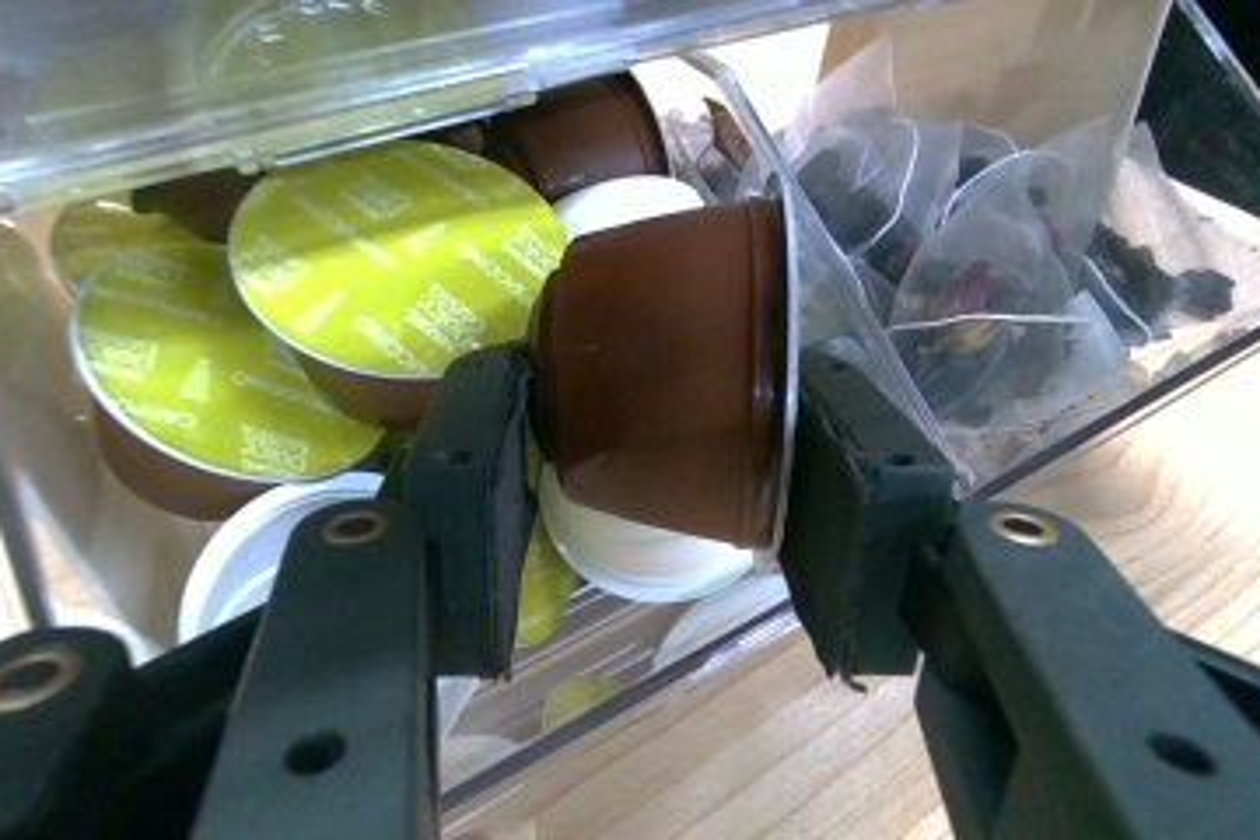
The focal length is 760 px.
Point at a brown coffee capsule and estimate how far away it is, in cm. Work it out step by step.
Position in the image: (663, 397)
Opposite edges: (659, 217), (667, 525)
Apparent size = √((667 - 659)² + (525 - 217)²) = 308 px
True size ≈ 4.0 cm
Distance = focal length × true size / apparent size = 760 × 4.0 / 308 = 9.9 cm
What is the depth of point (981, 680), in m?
0.069
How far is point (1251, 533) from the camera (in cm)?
21.7
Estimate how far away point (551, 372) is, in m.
0.098
